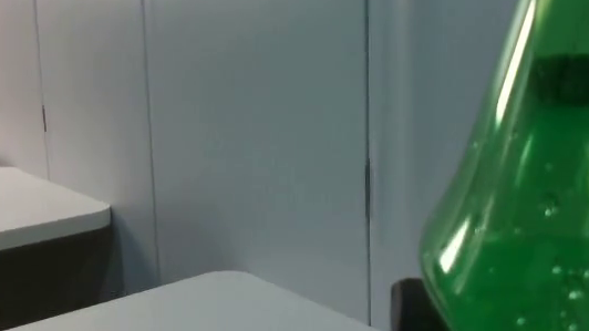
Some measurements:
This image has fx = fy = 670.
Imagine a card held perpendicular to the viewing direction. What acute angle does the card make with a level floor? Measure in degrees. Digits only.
78
